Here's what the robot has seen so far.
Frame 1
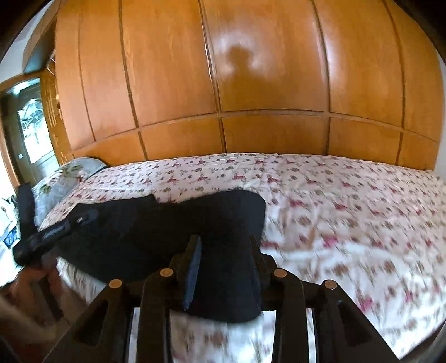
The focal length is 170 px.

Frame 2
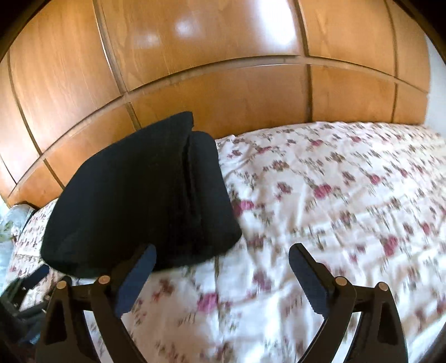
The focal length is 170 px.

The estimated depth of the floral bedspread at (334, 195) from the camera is 0.175 m.
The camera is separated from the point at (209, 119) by 0.341 m.
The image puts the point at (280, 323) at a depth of 0.101 m.
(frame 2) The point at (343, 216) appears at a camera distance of 0.152 m.
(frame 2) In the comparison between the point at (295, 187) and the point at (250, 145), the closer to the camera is the point at (295, 187).
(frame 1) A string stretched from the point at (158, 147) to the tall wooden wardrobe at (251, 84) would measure 0.477 m.
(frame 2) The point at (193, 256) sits 0.149 m from the camera.
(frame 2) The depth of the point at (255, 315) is 0.110 m.
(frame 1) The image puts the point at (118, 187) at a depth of 0.549 m.
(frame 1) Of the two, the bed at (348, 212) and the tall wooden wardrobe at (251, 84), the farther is the tall wooden wardrobe.
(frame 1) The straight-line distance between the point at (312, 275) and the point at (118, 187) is 0.632 m.
